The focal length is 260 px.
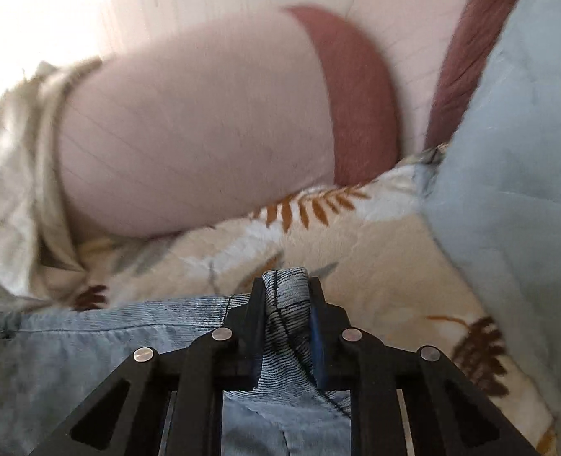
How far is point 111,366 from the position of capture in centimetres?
15.3

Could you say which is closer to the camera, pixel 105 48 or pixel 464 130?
pixel 464 130

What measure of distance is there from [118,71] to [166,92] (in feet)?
0.34

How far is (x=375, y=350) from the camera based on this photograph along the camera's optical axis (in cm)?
6.7

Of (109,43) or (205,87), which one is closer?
(205,87)

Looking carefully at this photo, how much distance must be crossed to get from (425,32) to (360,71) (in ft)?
0.37

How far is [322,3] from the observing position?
353 millimetres

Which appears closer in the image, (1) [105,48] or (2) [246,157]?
(2) [246,157]

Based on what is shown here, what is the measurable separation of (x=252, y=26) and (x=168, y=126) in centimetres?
16.8

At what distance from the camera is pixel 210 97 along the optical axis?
0.771 feet

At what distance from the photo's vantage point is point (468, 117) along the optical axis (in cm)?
18.3

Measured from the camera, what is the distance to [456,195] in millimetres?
198

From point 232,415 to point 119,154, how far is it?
0.27m

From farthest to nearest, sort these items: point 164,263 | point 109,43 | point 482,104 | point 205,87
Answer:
point 109,43 > point 164,263 > point 205,87 > point 482,104

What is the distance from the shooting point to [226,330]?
0.256 feet

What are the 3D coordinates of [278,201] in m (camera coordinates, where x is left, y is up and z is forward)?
(0.002, 0.030, 0.299)

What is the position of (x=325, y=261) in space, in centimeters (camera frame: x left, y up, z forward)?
(-4.2, -3.1, 23.9)

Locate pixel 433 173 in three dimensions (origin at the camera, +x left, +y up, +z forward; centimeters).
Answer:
(-17.6, 6.1, 25.4)

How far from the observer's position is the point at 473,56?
6.72 inches

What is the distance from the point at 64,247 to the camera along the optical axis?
242 mm

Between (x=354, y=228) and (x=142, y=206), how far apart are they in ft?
0.79

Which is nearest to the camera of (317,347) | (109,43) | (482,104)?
(317,347)
